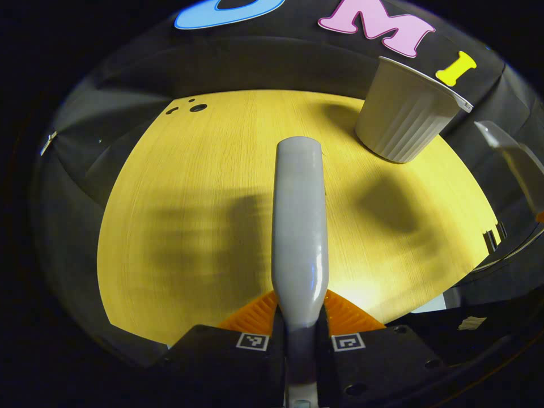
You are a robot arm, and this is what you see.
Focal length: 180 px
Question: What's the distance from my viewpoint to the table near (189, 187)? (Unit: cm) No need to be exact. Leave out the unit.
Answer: 28

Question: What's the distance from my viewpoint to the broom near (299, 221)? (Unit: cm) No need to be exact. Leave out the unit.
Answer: 11

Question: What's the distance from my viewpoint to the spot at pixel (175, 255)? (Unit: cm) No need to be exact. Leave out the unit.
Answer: 22

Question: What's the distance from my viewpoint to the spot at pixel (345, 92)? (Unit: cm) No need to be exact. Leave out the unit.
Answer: 53

